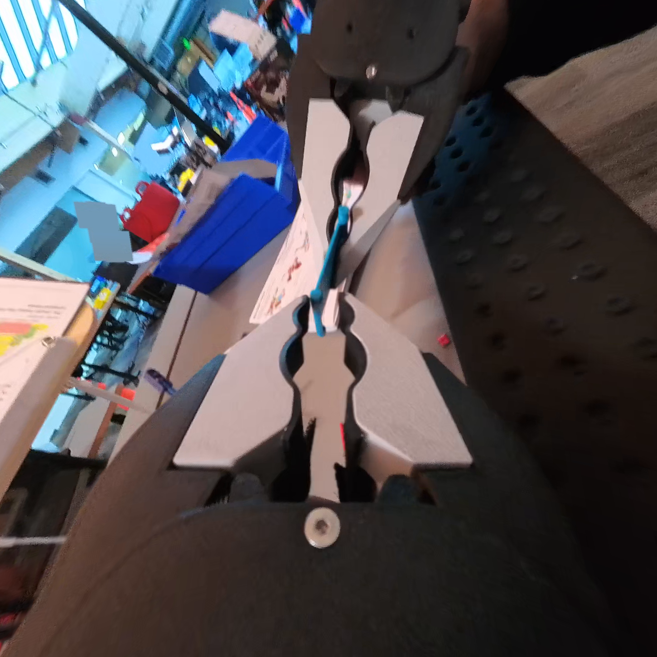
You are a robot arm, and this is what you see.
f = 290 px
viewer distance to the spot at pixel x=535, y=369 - 14 centimetres.
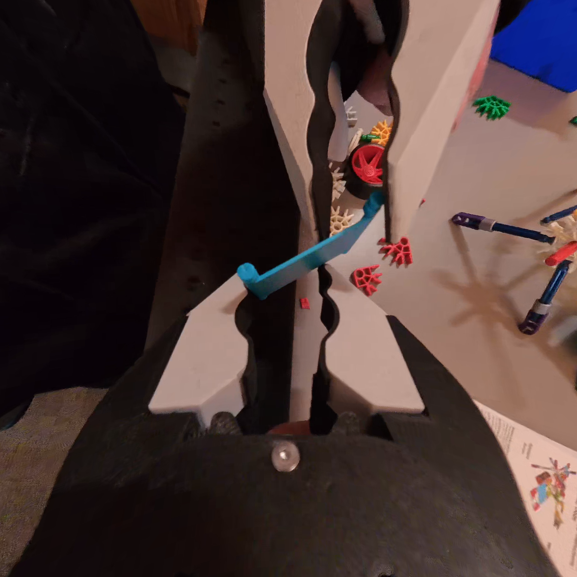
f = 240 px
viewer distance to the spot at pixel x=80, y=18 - 14 centimetres.
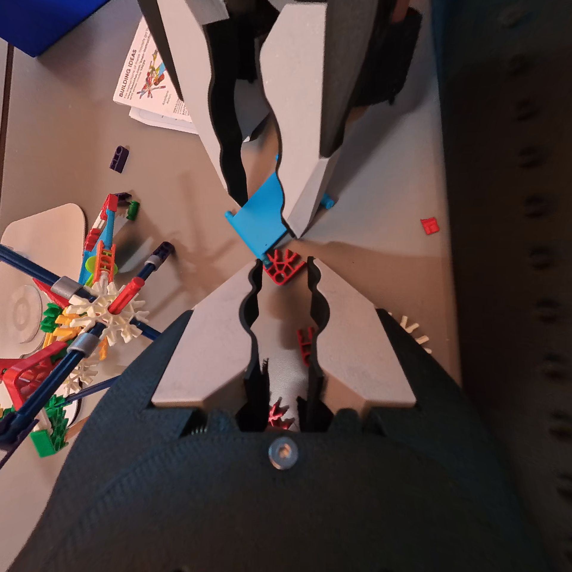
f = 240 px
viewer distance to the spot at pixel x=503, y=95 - 11 centimetres.
